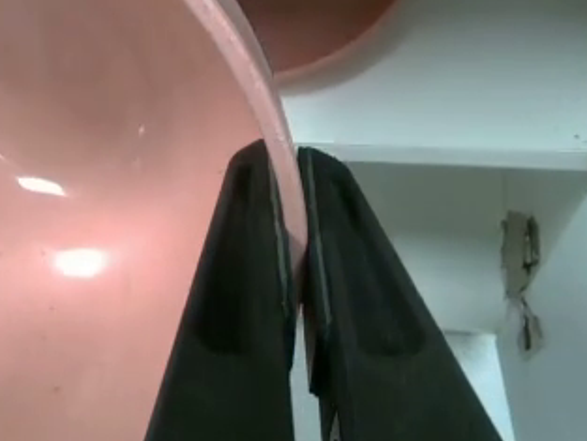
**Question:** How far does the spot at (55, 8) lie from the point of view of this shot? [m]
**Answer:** Depth: 0.143 m.

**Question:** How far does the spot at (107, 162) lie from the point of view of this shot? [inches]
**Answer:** 6.7 in.

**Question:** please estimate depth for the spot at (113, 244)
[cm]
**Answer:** Its depth is about 17.9 cm.

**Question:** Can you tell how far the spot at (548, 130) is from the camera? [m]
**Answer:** Roughly 0.283 m.

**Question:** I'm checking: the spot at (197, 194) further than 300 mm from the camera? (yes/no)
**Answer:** no

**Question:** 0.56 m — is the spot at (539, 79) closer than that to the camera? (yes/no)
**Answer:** yes

